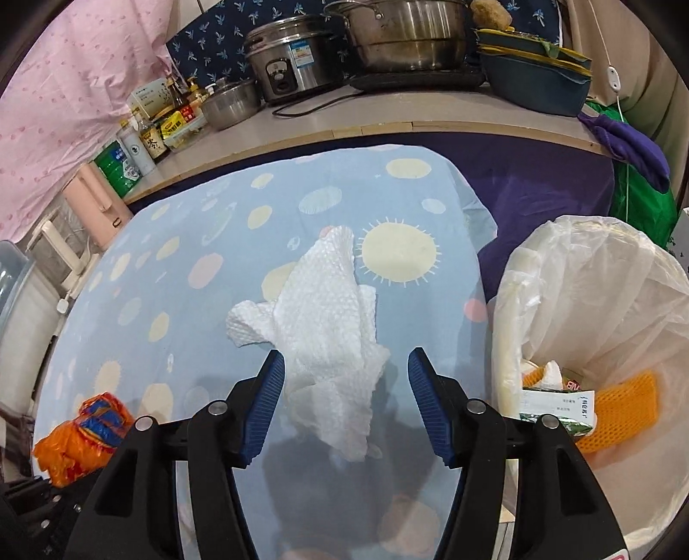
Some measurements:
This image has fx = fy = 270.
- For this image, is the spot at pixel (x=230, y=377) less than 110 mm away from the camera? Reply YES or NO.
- NO
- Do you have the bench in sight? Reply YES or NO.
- YES
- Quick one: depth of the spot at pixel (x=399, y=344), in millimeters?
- 163 mm
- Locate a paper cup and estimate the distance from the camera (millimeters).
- There isn't a paper cup in this view.
